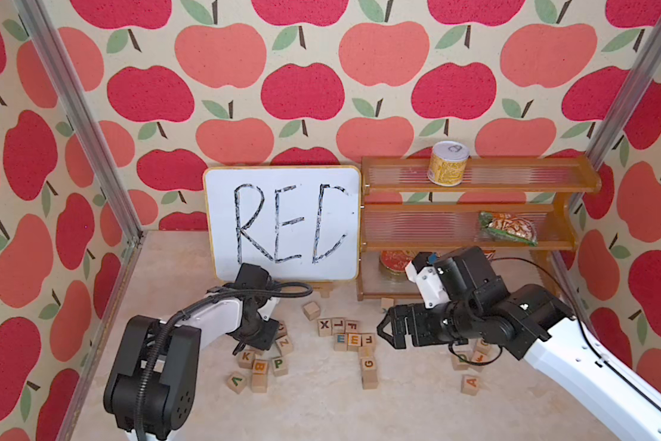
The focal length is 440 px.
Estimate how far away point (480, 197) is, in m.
1.184
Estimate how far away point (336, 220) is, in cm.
99.4
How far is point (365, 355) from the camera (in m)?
0.955
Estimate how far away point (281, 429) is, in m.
0.889
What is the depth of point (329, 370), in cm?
96.2
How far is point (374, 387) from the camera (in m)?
0.935
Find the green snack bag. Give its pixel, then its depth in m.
(510, 225), 0.955 m
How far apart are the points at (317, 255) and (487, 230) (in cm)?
38.7
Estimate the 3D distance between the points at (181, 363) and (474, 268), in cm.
38.6
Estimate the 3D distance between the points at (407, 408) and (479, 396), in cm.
15.6
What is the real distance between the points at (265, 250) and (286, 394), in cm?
33.1
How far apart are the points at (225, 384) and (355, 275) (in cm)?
38.8
